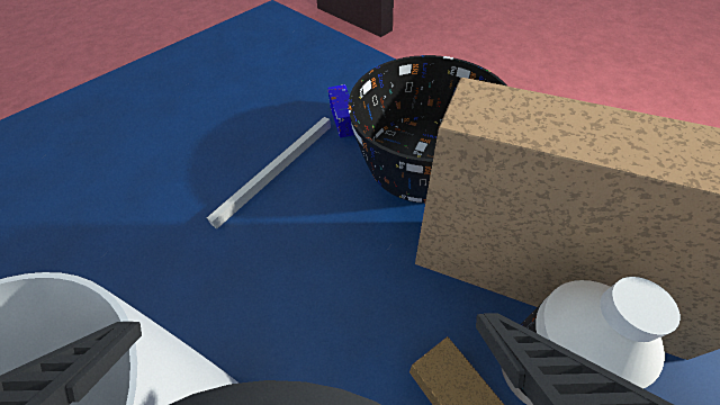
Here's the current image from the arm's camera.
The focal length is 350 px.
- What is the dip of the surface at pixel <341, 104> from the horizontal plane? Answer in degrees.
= 1
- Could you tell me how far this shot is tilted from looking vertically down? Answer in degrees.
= 37
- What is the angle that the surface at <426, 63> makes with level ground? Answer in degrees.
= 84
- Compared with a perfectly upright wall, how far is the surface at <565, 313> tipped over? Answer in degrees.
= 35
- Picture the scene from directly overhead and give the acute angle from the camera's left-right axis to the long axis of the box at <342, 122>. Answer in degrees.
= 76
